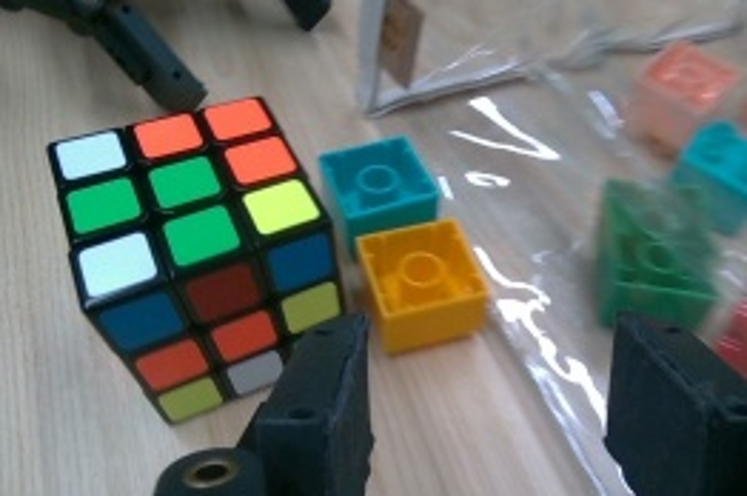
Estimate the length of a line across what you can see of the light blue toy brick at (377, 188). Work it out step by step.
True size ~ 3.1 cm
Edge pixels: (338, 203), (426, 171)
Size in the image = sqrt((426 - 338)**2 + (203 - 171)**2) = 94 px
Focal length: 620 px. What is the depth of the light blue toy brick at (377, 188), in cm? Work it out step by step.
Depth = focal length * true size / size in the image = 620 * 3.1 / 94 = 20.4 cm
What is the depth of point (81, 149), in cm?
15.2
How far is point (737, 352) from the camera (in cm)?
17.8
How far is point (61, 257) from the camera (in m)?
0.205
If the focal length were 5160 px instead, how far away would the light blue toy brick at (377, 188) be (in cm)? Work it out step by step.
Depth = focal length * true size / size in the image = 5160 * 3.1 / 94 = 170.2 cm
